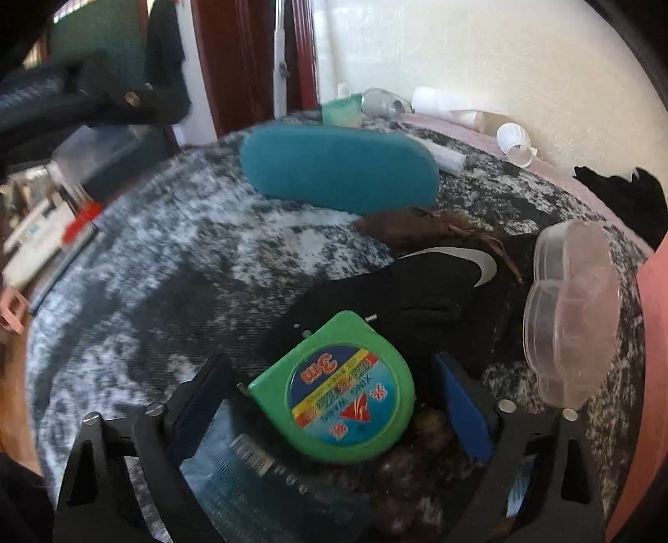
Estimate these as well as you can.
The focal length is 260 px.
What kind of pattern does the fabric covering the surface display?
Mottled black, white and grey
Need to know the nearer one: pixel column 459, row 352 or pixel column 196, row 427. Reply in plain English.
Pixel column 196, row 427 is closer.
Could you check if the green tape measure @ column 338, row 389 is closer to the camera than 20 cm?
yes
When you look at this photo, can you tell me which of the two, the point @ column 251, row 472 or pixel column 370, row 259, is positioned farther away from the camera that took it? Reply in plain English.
Pixel column 370, row 259, it's more distant.
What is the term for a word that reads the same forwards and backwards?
Such a word is called a palindrome.
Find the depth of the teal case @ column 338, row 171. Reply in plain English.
About 15.8 cm from the camera.
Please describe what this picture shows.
A gripper's two dark jaws are positioned around a green item with a colourful round label, on a surface covered in patterned fabric and scattered with assorted objects, including a teal case and a clear plastic container.
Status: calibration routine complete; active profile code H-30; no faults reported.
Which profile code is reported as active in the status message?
The active profile code is H-30.
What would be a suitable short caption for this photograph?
Gripper among assorted household items
